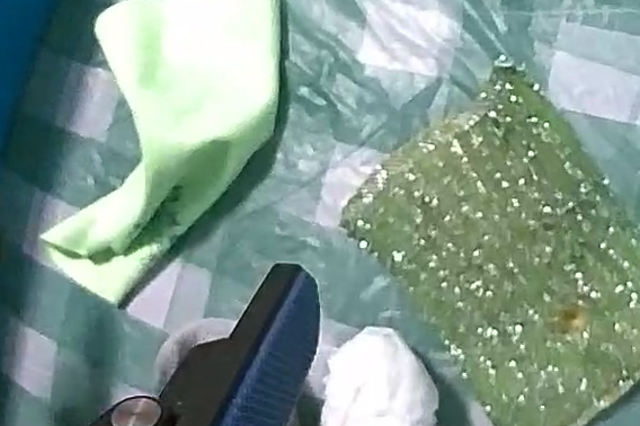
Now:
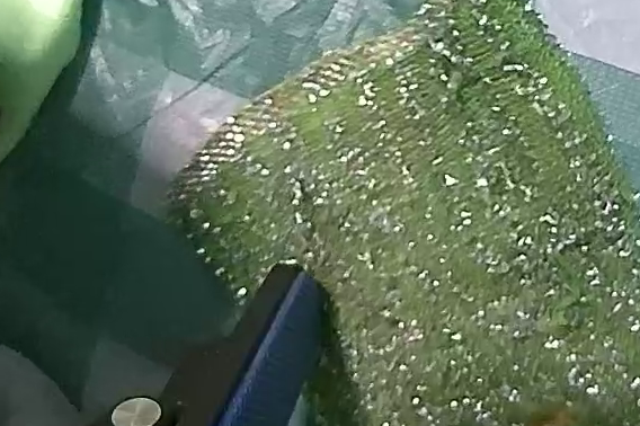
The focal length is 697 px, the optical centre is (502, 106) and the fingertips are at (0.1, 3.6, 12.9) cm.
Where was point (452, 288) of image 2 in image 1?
[511, 242]
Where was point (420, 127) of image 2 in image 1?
[486, 159]
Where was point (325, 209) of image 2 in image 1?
[435, 209]
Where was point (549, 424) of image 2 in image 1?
[573, 319]
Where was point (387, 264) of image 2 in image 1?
[473, 235]
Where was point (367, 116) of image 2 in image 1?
[456, 157]
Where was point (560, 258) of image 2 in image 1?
[565, 217]
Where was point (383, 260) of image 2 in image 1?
[471, 234]
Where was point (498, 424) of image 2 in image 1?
[544, 320]
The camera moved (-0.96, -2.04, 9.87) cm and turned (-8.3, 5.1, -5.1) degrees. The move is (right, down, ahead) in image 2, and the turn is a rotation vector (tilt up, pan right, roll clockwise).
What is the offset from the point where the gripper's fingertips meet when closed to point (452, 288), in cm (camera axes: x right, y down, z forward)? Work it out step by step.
In image 1: (511, 242)
Lens distortion: small
With the camera's turn undone = (511, 242) rotated by (8.3, -5.1, 5.1) degrees = (442, 137)
Parallax in y = 137 - 288 = -151 px
Pixels from centre = 137 - 106 = 31 px
Depth = (focal length * move down - pixels from centre * move ahead) / parallax = (697 * (-2.04) - 31 * 9.87) / (-151) = (-1421.88 - 305.97) / (-151) = -1727.85 / (-151) = 11.4 cm
Right of the camera = (x - centre x) * depth / focal length = (452 - 502) * 11.4 / 697 = -0.8 cm
Down from the camera = (y - centre y) * depth / focal length = (288 - 106) * 11.4 / 697 = 3.0 cm
From the fingertips = (right, down, depth) - fingertips = (-0.8, 3.0, 11.4) - (0.1, 3.6, 12.9) = (-0.9, -0.6, -1.5) cm
If I closed now, would that point be between the fingertips? yes
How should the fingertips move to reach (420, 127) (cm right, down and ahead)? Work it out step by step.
In image 1: (486, 159)
Lens distortion: small
With the camera's turn undone = (486, 159) rotated by (8.3, -5.1, 5.1) degrees = (423, 54)
Parallax in y = 54 - 127 = -73 px
Pixels from centre = 54 - 106 = -52 px
Depth = (focal length * move down - pixels from centre * move ahead) / parallax = (697 * (-2.04) - (-52) * 9.87) / (-73) = (-1421.88 - (-513.24)) / (-73) = -908.64 / (-73) = 12.4 cm
Right of the camera = (x - centre x) * depth / focal length = (420 - 502) * 12.4 / 697 = -1.5 cm
Down from the camera = (y - centre y) * depth / focal length = (127 - 106) * 12.4 / 697 = 0.4 cm
From the fingertips = (right, down, depth) - fingertips = (-1.5, 0.4, 12.4) - (0.1, 3.6, 12.9) = (-1.6, -3.2, -0.5) cm
If I closed now, would that point be between the fingertips? no
